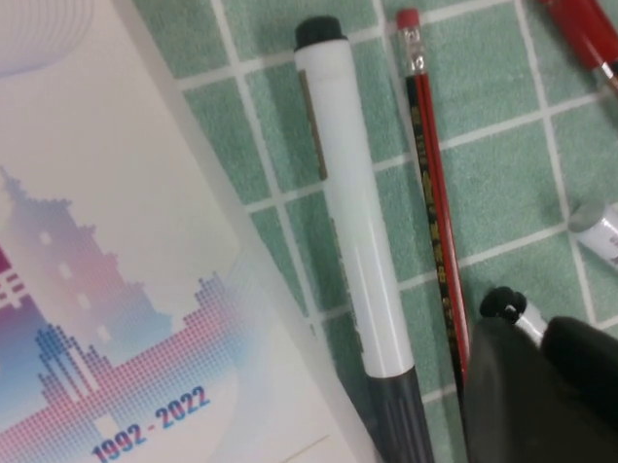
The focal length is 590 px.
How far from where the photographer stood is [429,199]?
177 mm

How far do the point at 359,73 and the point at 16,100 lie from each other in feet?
0.301

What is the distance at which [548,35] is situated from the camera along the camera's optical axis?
187 millimetres

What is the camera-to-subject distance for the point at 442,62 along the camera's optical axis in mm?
180

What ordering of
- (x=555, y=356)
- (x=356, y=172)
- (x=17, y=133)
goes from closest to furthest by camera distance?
1. (x=555, y=356)
2. (x=17, y=133)
3. (x=356, y=172)

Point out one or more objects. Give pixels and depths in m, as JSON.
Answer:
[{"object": "pen", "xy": [353, 241], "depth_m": 0.166}, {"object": "pencil", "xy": [432, 192], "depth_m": 0.176}]

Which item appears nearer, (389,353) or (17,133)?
(17,133)

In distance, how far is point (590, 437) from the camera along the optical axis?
0.228ft

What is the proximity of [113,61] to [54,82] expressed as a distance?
0.047 feet

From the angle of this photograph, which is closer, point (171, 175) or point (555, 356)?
point (555, 356)

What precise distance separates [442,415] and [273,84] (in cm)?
11.4

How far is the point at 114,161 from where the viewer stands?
0.143 metres

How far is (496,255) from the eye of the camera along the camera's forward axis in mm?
187

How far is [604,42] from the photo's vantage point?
17.9 centimetres

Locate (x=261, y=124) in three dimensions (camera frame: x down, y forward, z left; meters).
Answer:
(-0.031, 0.168, 0.014)

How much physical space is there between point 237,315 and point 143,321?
23mm

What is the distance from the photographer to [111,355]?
145 mm

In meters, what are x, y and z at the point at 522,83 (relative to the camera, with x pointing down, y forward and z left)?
(-0.046, 0.186, -0.066)
